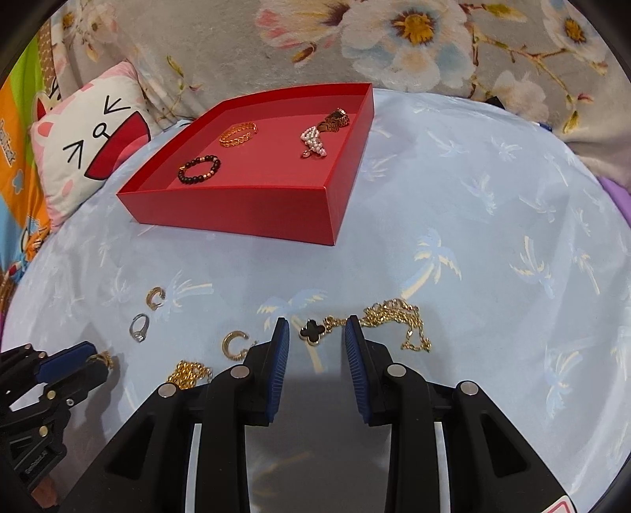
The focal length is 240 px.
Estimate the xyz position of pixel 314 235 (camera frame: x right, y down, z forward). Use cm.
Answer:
(-0.2, -1.9, 16.0)

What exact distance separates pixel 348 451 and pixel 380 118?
33.6 cm

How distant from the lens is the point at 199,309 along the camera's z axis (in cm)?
14.6

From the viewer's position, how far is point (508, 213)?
0.161 metres

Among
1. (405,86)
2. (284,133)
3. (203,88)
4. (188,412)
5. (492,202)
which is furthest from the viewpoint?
(203,88)

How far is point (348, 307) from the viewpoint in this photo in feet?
0.442

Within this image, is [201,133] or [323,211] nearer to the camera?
[323,211]

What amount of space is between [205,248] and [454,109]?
0.365 meters

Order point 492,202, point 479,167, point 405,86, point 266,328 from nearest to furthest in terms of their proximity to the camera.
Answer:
point 266,328 < point 492,202 < point 479,167 < point 405,86

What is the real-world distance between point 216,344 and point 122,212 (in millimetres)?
285

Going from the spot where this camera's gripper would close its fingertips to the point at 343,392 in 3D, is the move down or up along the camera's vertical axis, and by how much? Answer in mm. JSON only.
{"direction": "down", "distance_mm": 25}

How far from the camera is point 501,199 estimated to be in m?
0.171

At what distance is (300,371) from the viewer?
11.5cm

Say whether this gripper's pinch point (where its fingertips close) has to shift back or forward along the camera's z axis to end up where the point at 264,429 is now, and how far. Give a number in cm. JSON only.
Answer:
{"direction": "back", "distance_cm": 3.2}

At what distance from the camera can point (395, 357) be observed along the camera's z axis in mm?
113

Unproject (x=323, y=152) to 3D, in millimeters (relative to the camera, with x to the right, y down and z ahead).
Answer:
(7, -112, 227)

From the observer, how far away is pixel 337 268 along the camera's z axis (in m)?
0.153

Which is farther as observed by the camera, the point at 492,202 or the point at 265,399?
the point at 492,202

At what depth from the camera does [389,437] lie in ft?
0.289

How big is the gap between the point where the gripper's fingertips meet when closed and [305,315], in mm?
13

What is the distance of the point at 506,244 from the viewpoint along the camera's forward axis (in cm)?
14.4

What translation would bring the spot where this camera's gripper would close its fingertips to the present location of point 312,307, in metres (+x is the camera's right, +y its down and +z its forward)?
(-0.004, -0.012, 0.009)

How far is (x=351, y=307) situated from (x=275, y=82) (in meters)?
0.461

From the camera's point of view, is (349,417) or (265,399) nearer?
(265,399)

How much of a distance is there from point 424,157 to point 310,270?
170 millimetres

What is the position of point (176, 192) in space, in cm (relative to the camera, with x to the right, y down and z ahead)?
(-11.0, -5.6, 16.2)

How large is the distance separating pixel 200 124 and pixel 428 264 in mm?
350
